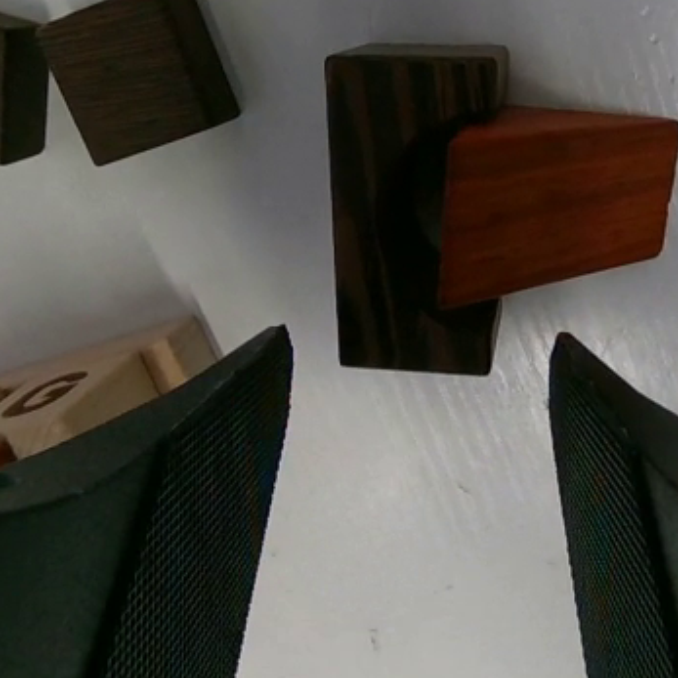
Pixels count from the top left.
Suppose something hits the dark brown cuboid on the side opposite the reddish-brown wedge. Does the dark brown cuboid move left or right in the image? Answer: Right
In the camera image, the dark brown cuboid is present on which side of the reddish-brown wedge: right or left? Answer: Left
